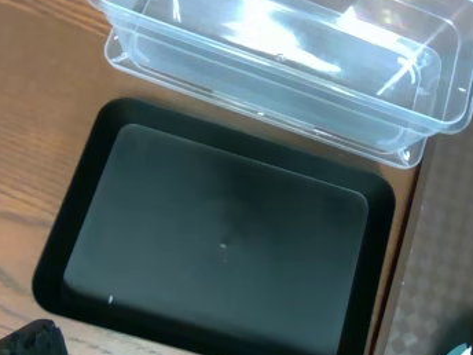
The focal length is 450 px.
The longest side of the black tray is approximately 282 millimetres.
Along the camera's viewing axis, the black tray is 399 millimetres out.
The true width of the black tray is 197 millimetres.
